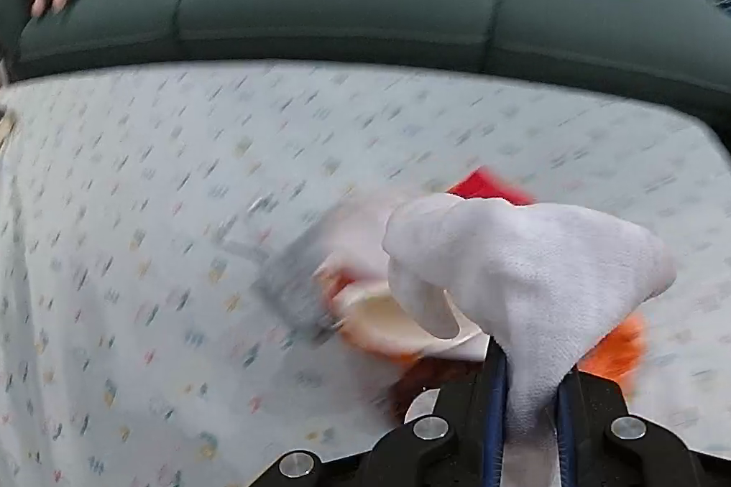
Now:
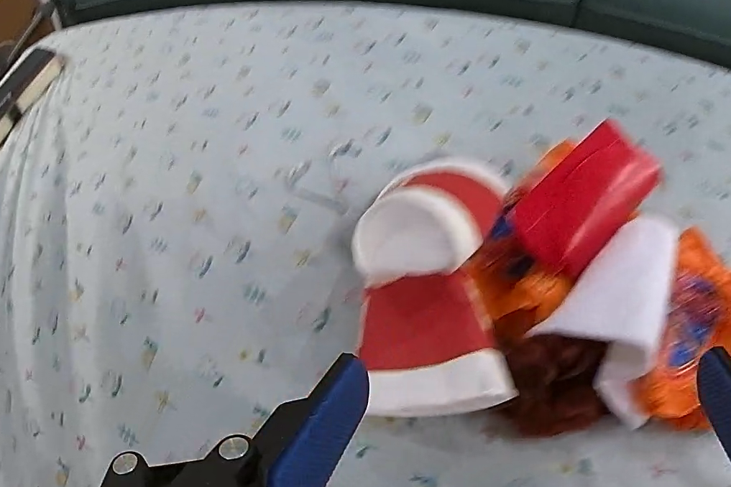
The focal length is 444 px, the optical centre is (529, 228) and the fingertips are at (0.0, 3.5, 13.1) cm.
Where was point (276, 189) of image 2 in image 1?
[207, 243]
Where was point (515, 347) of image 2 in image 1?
[412, 369]
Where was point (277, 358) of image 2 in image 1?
[216, 390]
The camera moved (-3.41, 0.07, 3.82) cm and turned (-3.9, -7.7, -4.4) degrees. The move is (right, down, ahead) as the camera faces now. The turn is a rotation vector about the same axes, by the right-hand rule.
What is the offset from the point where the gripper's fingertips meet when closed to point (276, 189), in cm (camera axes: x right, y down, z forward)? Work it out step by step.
In image 1: (207, 243)
Lens distortion: too large to triangulate
Depth ≈ 27.7 cm
Right of the camera ≈ -17.9 cm
Down from the camera ≈ -2.8 cm
From the fingertips = (right, down, depth) - fingertips = (-17.9, -2.8, 27.7) - (0.0, 3.5, 13.1) = (-17.9, -6.3, 14.6) cm
Between the fingers? no
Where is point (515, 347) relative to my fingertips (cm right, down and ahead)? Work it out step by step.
In image 1: (412, 369)
Lens distortion: too large to triangulate
Depth ≈ 21.4 cm
Right of the camera ≈ -0.7 cm
Down from the camera ≈ 5.9 cm
From the fingertips = (right, down, depth) - fingertips = (-0.7, 5.9, 21.4) - (0.0, 3.5, 13.1) = (-0.7, 2.4, 8.3) cm
Between the fingers? no
